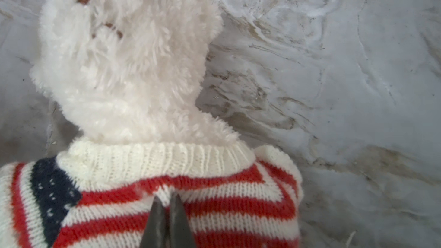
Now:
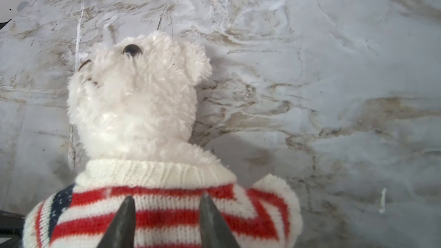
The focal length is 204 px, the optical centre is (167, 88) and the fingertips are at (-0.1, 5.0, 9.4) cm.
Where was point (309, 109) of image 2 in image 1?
[312, 135]
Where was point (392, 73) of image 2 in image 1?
[402, 128]
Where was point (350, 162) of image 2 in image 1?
[332, 198]
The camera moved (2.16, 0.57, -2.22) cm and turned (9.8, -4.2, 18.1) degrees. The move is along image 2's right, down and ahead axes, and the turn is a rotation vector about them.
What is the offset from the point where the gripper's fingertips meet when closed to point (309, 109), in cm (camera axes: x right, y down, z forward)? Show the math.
In image 1: (312, 135)
Lens distortion: small
Without the rotation = (312, 135) rotated by (-9.8, 4.2, -18.1) degrees = (356, 121)
Parallax in x = 356 - 309 = 47 px
Pixels from centre = 356 - 167 = 189 px
Depth = (focal length * move right - pixels from centre * move ahead) / parallax = (204 * 2.16 - 189 * (-2.22)) / 47 = (440.64 - (-419.58)) / 47 = 860.22 / 47 = 18.3 cm
Right of the camera = (x - centre x) * depth / focal length = (309 - 167) * 18.3 / 204 = 12.7 cm
Down from the camera = (y - centre y) * depth / focal length = (109 - 88) * 18.3 / 204 = 1.9 cm
From the fingertips = (right, down, depth) - fingertips = (12.7, 1.9, 18.3) - (-0.1, 5.0, 9.4) = (12.8, -3.1, 8.9) cm
If I closed now, would that point be between the fingertips? no
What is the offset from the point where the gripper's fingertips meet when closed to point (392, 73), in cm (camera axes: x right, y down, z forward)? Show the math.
In image 1: (402, 128)
Lens distortion: small
Without the rotation = (402, 128) rotated by (-9.8, 4.2, -18.1) degrees = (452, 83)
Parallax in x = 452 - 392 = 60 px
Pixels from centre = 452 - 167 = 285 px
Depth = (focal length * move right - pixels from centre * move ahead) / parallax = (204 * 2.16 - 285 * (-2.22)) / 60 = (440.64 - (-632.7)) / 60 = 1073.34 / 60 = 17.9 cm
Right of the camera = (x - centre x) * depth / focal length = (392 - 167) * 17.9 / 204 = 19.7 cm
Down from the camera = (y - centre y) * depth / focal length = (73 - 88) * 17.9 / 204 = -1.3 cm
From the fingertips = (right, down, depth) - fingertips = (19.7, -1.3, 17.9) - (-0.1, 5.0, 9.4) = (19.8, -6.3, 8.5) cm
If I closed now, would that point be between the fingertips? no
